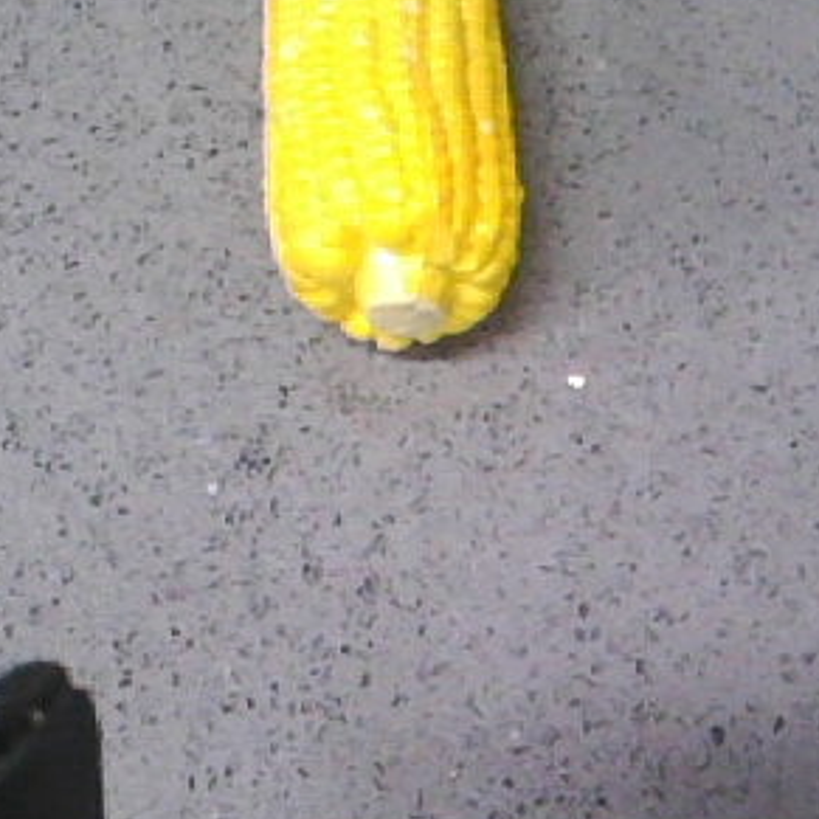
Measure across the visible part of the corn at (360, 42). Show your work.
Physical span ~ 5.0 cm
Edge pixels: (263, 42), (508, 42)
Span in the image = 508 - 263 = 245 px
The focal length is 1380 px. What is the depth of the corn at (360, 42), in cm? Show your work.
Distance = focal length * physical span / span in the image = 1380 * 5.0 / 245 = 28.2 cm
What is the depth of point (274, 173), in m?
0.267
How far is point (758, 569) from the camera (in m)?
0.269
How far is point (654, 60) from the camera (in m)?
0.327
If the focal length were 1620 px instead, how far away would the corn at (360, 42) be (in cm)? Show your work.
Distance = focal length * physical span / span in the image = 1620 * 5.0 / 245 = 33.1 cm
